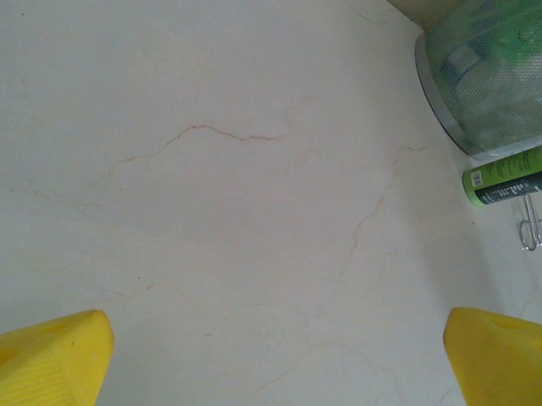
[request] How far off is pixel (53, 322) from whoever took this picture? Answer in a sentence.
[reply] Relative to the camera, pixel (53, 322) sits at a depth of 8.4 cm.
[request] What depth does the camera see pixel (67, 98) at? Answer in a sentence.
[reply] Looking through the camera, pixel (67, 98) is about 17.8 cm away.
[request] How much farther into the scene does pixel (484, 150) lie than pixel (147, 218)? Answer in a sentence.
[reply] Pixel (484, 150) sits deeper in the scene than pixel (147, 218), by 25.6 cm.
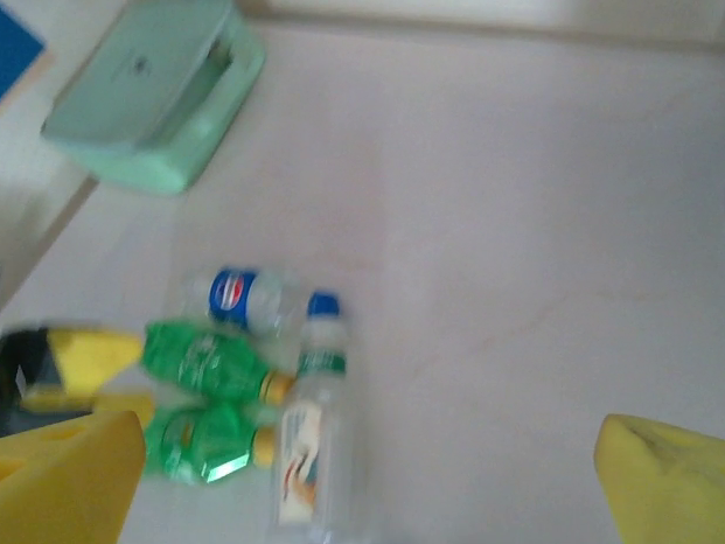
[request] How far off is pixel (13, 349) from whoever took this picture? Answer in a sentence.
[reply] Relative to the camera, pixel (13, 349) sits at a depth of 30.6 cm.
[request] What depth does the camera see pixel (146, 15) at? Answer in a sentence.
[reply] Looking through the camera, pixel (146, 15) is about 62.2 cm away.
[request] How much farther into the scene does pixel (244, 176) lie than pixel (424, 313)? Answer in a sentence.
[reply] Pixel (244, 176) sits deeper in the scene than pixel (424, 313), by 15.4 cm.
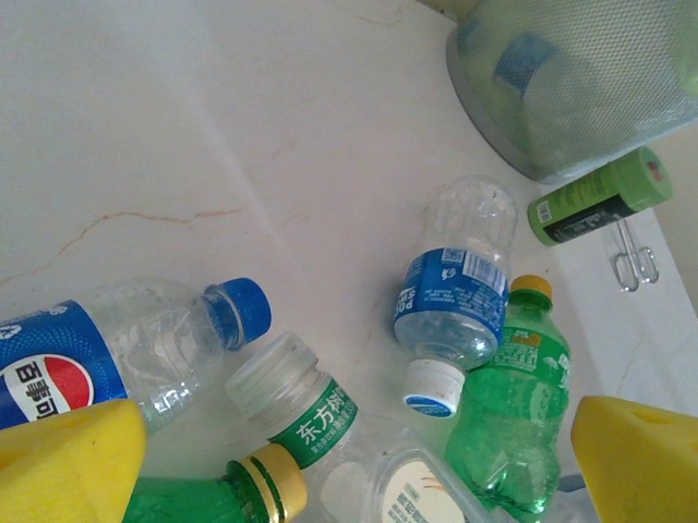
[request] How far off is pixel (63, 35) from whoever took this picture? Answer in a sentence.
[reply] Relative to the camera, pixel (63, 35) sits at a depth of 22.5 cm.
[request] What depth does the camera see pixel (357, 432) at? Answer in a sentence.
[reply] Looking through the camera, pixel (357, 432) is about 18.5 cm away.
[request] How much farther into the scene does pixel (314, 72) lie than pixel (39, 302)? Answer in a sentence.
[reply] Pixel (314, 72) sits deeper in the scene than pixel (39, 302), by 14.5 cm.
